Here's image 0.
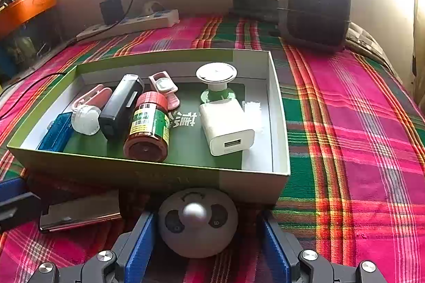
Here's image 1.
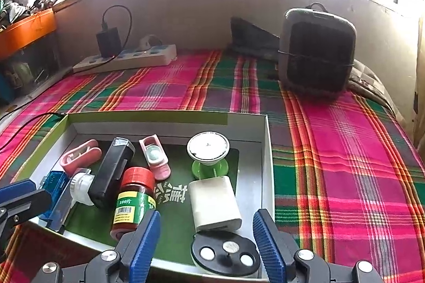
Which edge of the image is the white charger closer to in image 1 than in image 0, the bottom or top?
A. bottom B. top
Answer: A. bottom
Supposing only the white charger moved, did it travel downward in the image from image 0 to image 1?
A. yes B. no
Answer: A. yes
